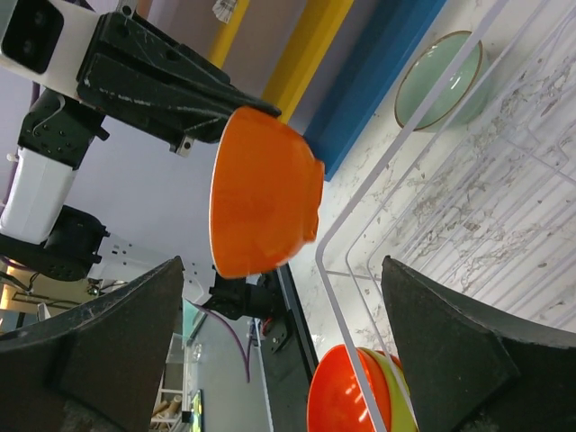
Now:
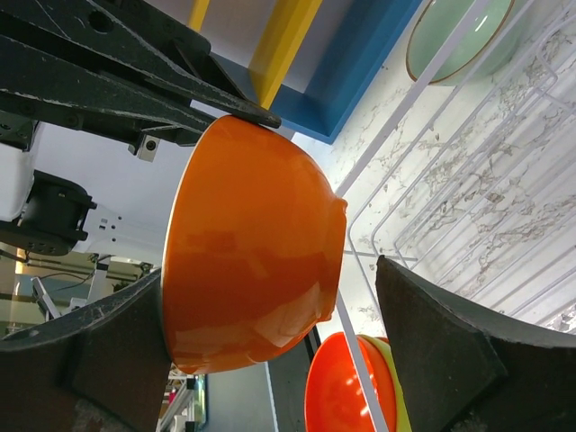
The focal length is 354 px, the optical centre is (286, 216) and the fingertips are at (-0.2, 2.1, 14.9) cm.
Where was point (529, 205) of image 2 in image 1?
[500, 233]
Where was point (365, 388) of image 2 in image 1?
[365, 393]
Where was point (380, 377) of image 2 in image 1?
[377, 385]
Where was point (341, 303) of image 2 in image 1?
[341, 319]
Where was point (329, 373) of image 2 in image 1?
[330, 383]
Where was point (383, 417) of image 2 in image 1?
[382, 418]
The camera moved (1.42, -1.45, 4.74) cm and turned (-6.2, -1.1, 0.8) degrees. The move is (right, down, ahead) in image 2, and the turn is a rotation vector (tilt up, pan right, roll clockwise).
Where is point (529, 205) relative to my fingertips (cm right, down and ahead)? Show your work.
Match in image 1: (500, 233)
Lens distortion: small
With the camera's turn undone = (500, 233) rotated by (6.2, 1.1, -0.8) degrees = (510, 192)
Parallax in x = 510 − 529 = -19 px
Pixels from centre = 510 − 286 = 224 px
Depth = (focal length × move right − pixels from centre × move ahead) / parallax = (354 × 1.42 − 224 × 4.74) / (-19) = (502.68 − 1061.76) / (-19) = -559.08 / (-19) = 29.4 cm
Right of the camera ≈ 20.5 cm
Down from the camera ≈ -0.9 cm
Offset = (right, down, depth) − fingertips = (20.5, -0.9, 29.4) − (-0.2, 2.1, 14.9) = (20.7, -3.0, 14.5) cm
Between the fingers? no
